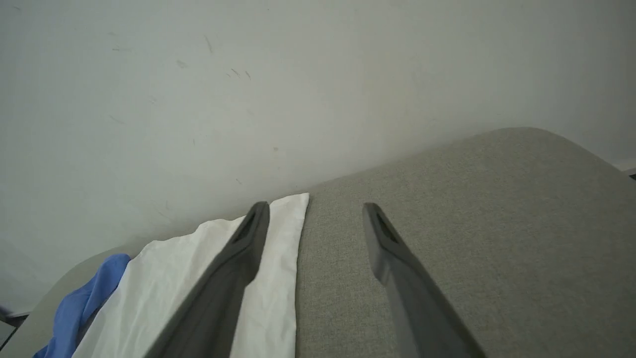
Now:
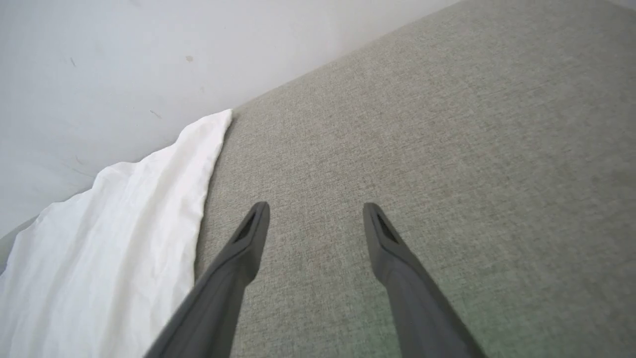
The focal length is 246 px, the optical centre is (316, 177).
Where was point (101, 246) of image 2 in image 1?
hidden
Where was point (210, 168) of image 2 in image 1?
[299, 237]
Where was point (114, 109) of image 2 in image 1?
[210, 174]
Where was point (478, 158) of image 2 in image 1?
[482, 259]
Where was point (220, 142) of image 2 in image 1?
[303, 218]
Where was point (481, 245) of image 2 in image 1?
[480, 313]
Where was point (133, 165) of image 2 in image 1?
[228, 222]
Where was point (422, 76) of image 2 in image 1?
[449, 195]
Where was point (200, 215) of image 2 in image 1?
[295, 270]
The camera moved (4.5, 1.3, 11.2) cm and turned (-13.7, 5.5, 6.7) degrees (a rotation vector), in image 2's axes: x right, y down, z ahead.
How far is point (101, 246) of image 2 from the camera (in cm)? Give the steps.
In image 1: hidden, so can't triangulate
Depth by eye ≈ 22.3 cm
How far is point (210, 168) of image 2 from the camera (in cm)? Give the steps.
In image 1: (299, 237)
Lens distortion: small
With the camera's turn undone = (299, 237) rotated by (13.7, -5.5, -6.7) degrees = (279, 180)
Disparity in x = 279 - 210 = 69 px
Pixels from centre = 279 - 316 = -37 px
Depth = (focal length · move right - pixels from centre · move ahead) / disparity = (246 · 4.5 - (-37) · 11.2) / 69 = (1107 - (-414.4)) / 69 = 1521.4 / 69 = 22.0 cm
